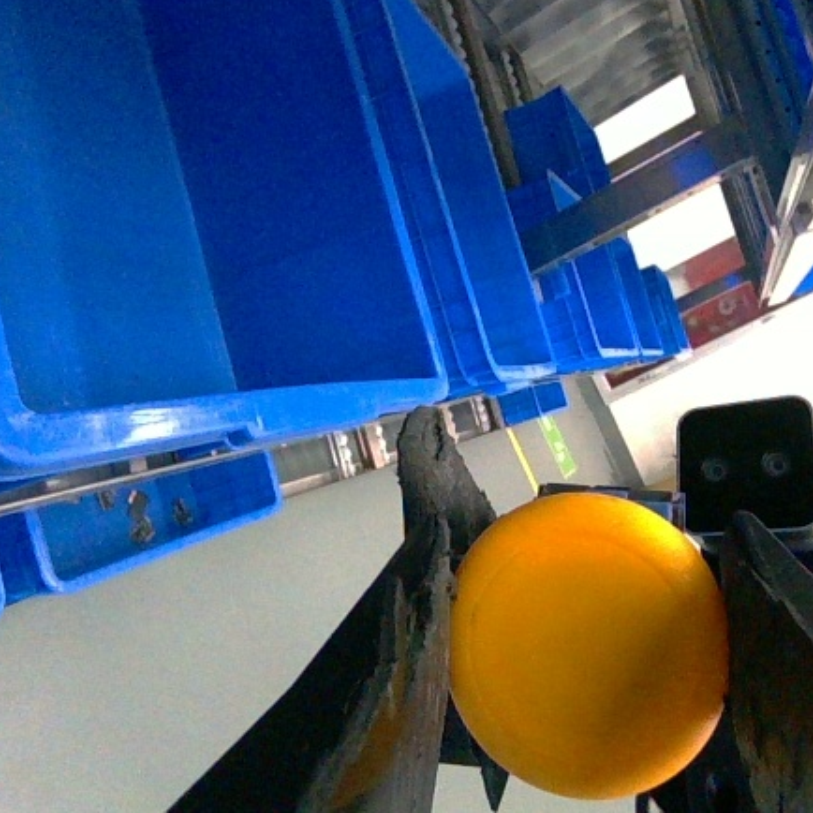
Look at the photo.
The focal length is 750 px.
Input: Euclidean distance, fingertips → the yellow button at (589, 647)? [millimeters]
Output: The yellow button at (589, 647) is located 18 millimeters from the end effector's fingertips.
